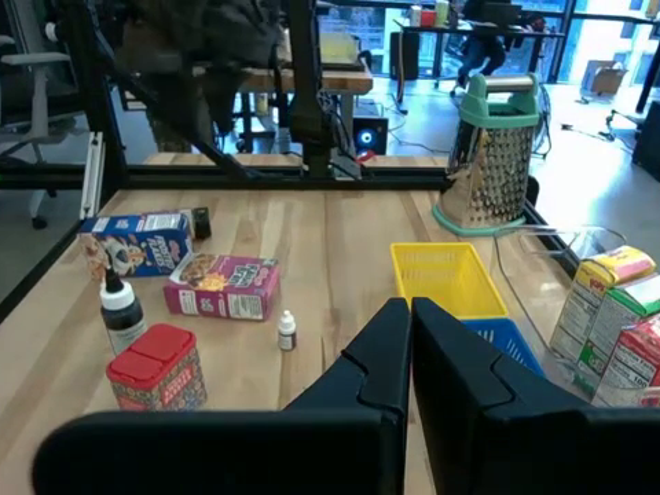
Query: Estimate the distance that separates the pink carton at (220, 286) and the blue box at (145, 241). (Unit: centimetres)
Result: 13.0 centimetres
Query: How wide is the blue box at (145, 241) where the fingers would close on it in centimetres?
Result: 8.1 centimetres
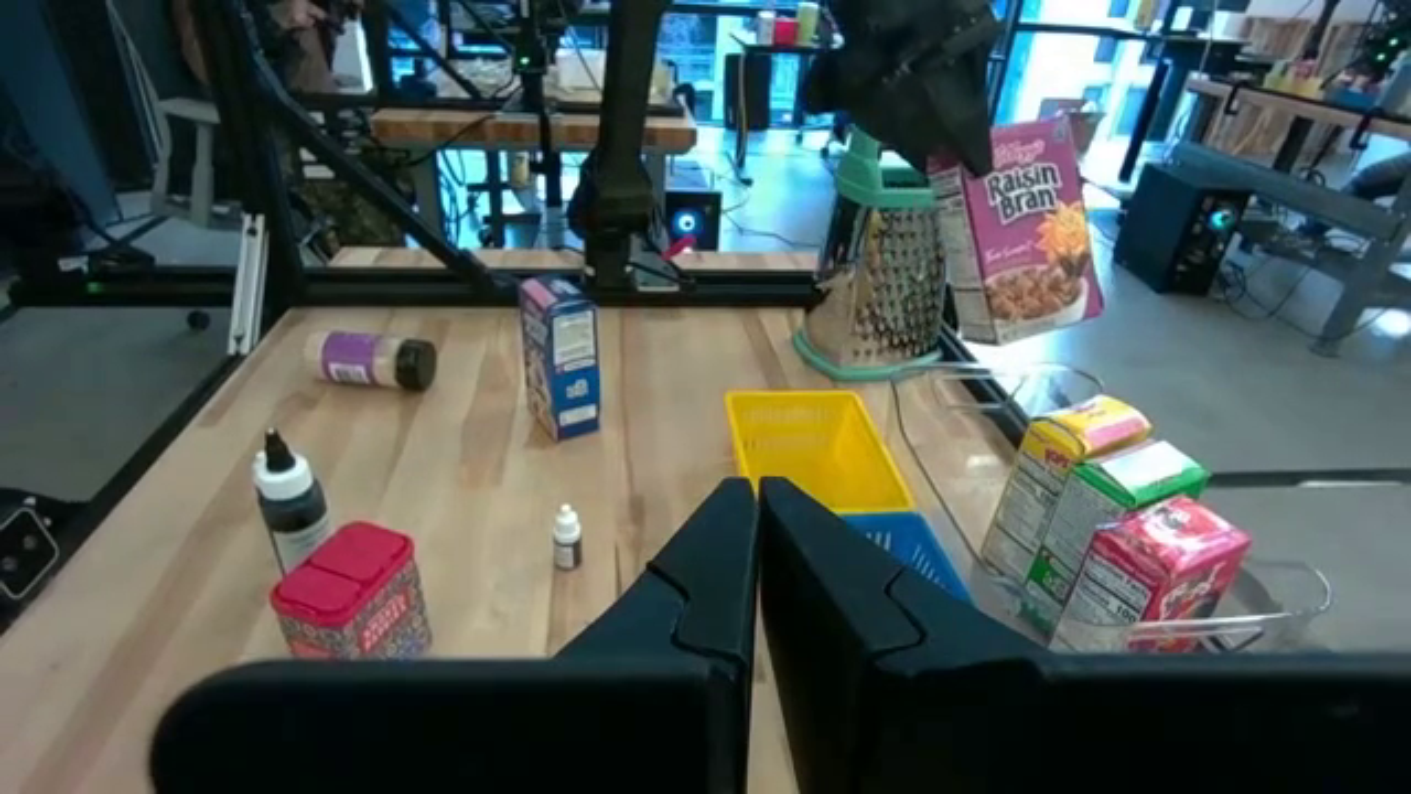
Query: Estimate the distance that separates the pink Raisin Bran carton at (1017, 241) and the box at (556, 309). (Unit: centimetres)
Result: 32.9 centimetres
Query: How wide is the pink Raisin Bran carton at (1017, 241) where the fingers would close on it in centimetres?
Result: 8.3 centimetres
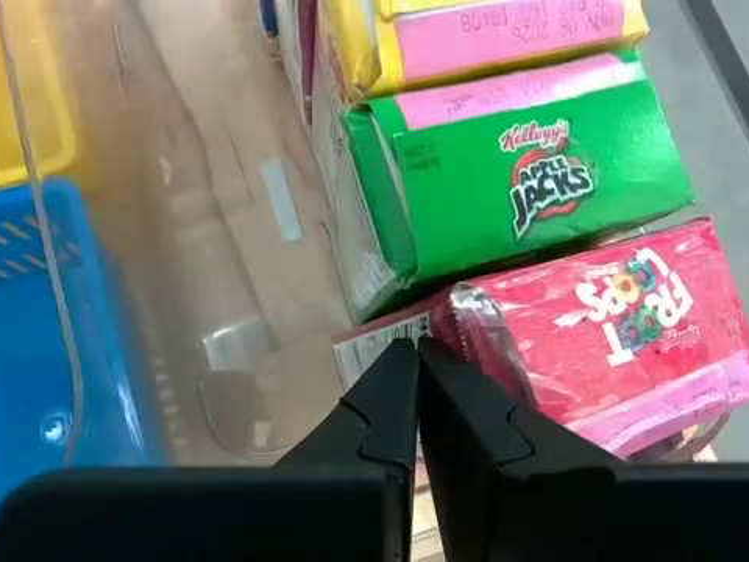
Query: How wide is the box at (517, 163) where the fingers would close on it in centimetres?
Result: 3.7 centimetres
